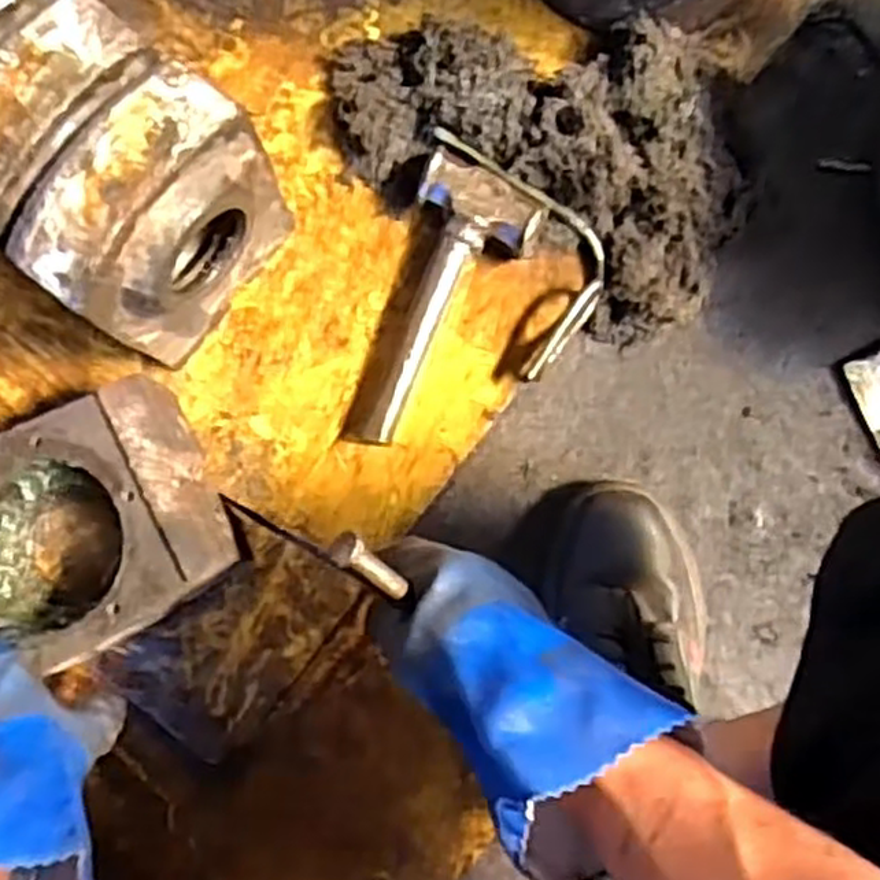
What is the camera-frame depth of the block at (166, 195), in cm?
66.2
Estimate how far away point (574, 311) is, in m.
0.69
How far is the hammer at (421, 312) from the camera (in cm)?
72.6
